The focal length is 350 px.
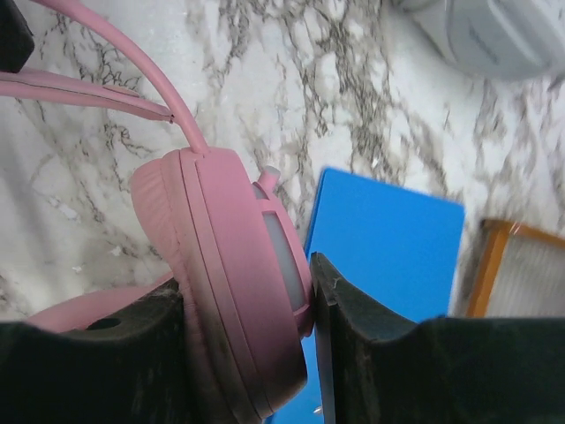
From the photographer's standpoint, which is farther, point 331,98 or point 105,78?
point 331,98

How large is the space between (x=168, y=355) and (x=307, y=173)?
24.0 centimetres

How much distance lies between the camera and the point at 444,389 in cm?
2.9

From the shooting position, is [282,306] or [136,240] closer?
[282,306]

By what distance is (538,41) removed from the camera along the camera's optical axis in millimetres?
241

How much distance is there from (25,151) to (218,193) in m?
0.198

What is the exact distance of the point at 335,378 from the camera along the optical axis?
65 mm

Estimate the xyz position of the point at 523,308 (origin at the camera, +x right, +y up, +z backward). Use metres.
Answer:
(0.269, -0.106, -0.385)

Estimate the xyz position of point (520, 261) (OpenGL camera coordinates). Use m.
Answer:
(0.258, -0.051, -0.376)

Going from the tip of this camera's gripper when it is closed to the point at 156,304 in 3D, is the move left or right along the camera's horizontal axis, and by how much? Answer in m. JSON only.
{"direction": "left", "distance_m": 0.027}

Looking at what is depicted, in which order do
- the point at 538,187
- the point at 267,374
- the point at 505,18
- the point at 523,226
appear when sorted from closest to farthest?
the point at 267,374
the point at 505,18
the point at 523,226
the point at 538,187

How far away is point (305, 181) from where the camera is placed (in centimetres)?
29.1

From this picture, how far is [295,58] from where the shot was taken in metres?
0.276

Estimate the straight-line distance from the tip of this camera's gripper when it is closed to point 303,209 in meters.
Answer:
0.147

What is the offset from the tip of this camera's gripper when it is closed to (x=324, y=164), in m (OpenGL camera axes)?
(0.039, 0.062, -0.145)

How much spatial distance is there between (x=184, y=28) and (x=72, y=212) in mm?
154

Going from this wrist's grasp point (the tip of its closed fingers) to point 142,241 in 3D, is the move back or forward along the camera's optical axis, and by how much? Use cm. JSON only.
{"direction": "forward", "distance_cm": 10.8}

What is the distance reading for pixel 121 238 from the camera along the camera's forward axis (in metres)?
0.252

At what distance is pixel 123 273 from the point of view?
25.5 centimetres

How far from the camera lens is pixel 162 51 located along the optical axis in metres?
0.247

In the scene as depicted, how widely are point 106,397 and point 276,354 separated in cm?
5.9

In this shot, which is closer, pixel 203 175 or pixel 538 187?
pixel 203 175

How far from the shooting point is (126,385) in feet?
0.175

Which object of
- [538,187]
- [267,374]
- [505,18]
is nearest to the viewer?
[267,374]

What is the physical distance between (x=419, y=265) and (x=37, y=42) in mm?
346

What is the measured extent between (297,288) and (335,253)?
185mm

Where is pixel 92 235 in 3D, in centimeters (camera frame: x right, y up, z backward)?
(-13.8, -1.5, -24.6)
